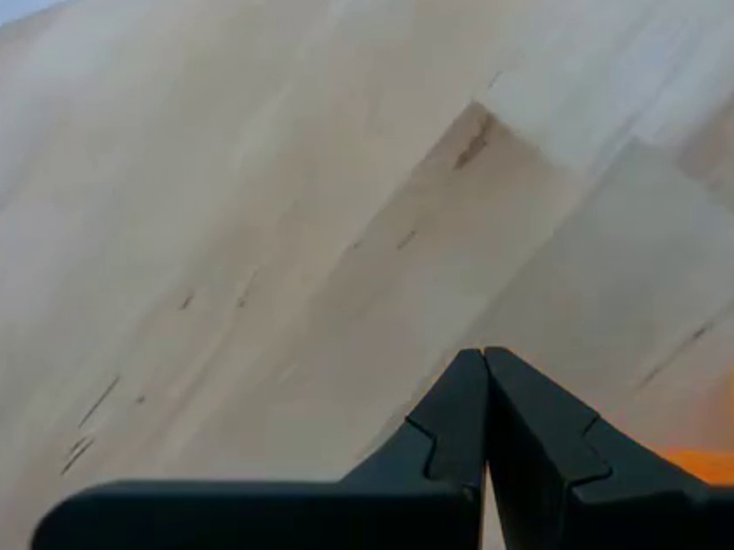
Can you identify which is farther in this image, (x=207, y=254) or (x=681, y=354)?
(x=207, y=254)

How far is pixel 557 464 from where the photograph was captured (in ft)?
0.198

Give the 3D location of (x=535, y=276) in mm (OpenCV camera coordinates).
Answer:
(49, 1, 158)

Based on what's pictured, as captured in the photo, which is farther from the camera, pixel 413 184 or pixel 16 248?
pixel 16 248

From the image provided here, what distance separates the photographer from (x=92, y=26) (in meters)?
0.198

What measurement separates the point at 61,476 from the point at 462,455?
0.177 meters

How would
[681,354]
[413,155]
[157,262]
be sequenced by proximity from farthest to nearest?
[157,262]
[413,155]
[681,354]

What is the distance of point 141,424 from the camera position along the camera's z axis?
0.189 m

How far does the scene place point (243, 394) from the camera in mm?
180

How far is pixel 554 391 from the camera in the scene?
0.081 meters

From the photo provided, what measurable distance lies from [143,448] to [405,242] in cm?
10.7

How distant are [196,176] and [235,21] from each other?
0.166ft

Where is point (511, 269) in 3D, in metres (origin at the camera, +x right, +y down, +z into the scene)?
(0.042, -0.001, 0.160)

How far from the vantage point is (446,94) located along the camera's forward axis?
0.167m

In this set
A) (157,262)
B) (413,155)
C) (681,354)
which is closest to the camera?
(681,354)

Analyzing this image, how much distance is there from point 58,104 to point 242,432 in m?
0.125

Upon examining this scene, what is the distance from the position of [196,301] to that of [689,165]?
0.503 ft

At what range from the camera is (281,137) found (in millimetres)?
180

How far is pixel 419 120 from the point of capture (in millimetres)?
169

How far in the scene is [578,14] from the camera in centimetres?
15.8

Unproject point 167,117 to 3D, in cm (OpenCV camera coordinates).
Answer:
(-6.3, -5.1, 19.0)

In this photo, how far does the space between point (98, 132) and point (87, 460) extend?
0.107 metres

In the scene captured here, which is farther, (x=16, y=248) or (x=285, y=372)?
(x=16, y=248)
